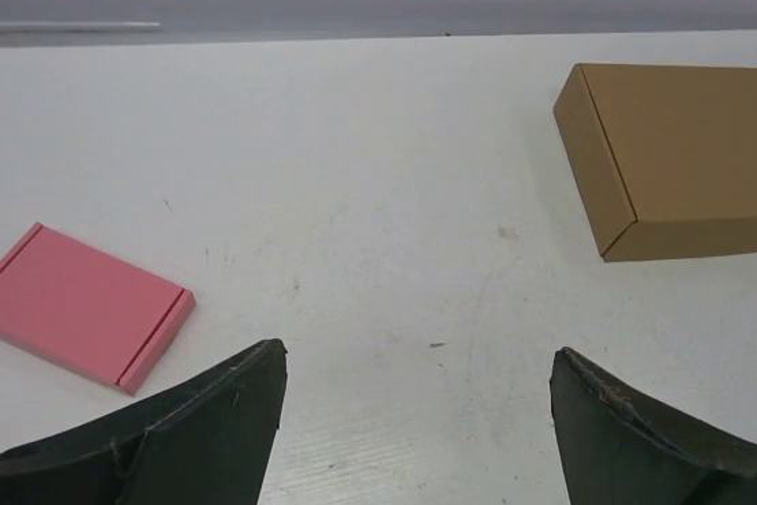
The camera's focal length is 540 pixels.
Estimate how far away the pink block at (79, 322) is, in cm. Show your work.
Actual size ≈ 8.6 cm
Edge pixels: (61, 364), (109, 256)
Size in the image = √((109 − 61)² + (364 − 256)²) = 118 px
Depth = focal length × actual size ÷ size in the image = 540 × 8.6 ÷ 118 = 39.4 cm
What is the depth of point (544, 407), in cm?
42.8
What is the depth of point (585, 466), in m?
0.114
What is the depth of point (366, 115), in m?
0.529
